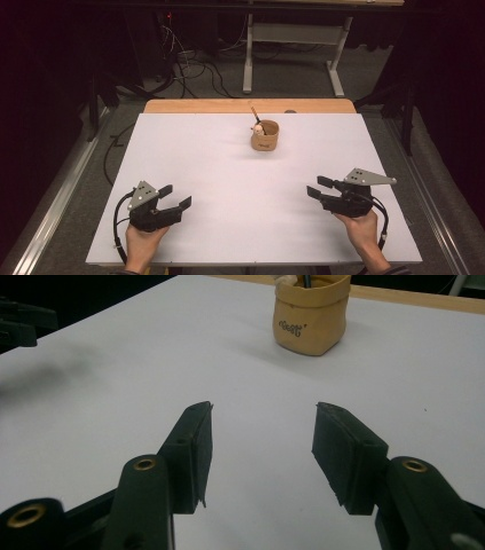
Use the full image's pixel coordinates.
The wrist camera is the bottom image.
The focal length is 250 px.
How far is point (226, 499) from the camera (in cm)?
18.6
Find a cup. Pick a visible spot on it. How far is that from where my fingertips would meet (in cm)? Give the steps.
Where the fingertips would meet: pixel (261, 426), depth ~ 11.2 cm
Cup: pixel (311, 316), depth ~ 25.4 cm
Forward = object depth - fingertip depth = 25.4 - 11.2 = 14.2 cm
Right of the fingertips ~ 6.2 cm
Down from the fingertips ~ -10.5 cm
Total distance = sqrt(forward**2 + right**2 + down**2) = sqrt(14.2**2 + 6.2**2 + (-10.5)**2) = 18.7 cm
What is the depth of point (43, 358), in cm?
40.1
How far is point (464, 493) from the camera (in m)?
0.160
